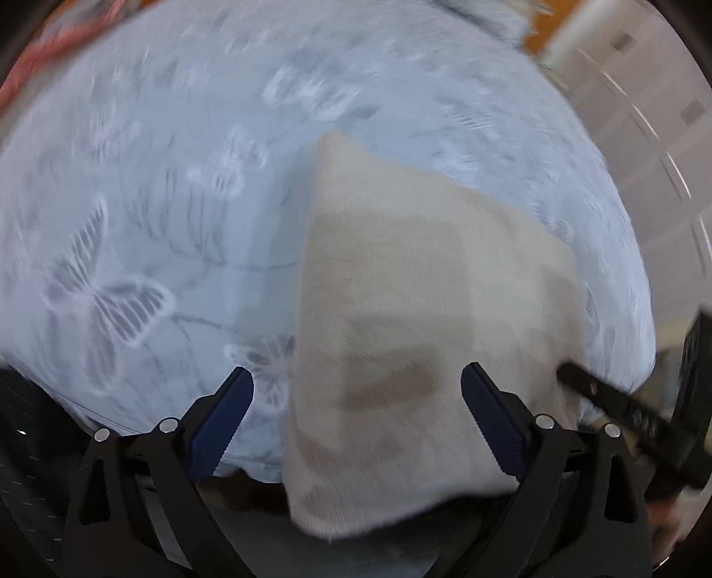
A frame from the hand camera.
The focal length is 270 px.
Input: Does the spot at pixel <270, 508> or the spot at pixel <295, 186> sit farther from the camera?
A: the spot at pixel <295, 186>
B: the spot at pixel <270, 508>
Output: A
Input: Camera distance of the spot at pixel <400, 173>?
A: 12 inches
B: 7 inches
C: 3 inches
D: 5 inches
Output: B
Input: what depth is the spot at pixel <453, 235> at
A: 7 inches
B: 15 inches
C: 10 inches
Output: A
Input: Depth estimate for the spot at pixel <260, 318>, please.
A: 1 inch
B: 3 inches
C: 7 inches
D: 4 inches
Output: C
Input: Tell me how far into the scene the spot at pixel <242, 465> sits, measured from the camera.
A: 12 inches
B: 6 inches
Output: B
